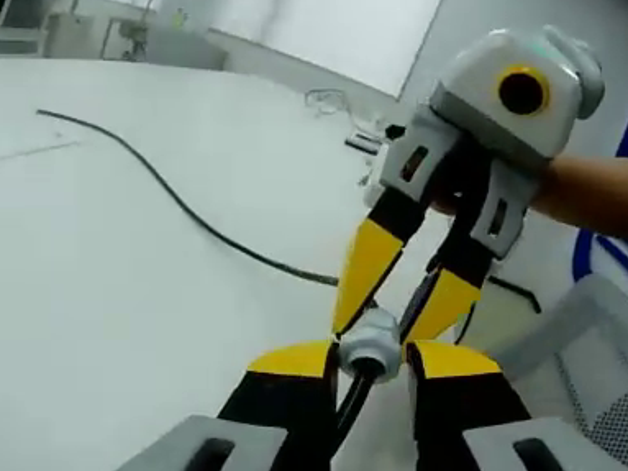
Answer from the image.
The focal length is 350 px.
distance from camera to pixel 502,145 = 0.6 ft
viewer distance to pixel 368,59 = 7.2 ft
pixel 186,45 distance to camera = 5.0 ft
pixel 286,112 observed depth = 4.0 ft
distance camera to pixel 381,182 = 0.5 ft
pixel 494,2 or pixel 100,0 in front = pixel 494,2
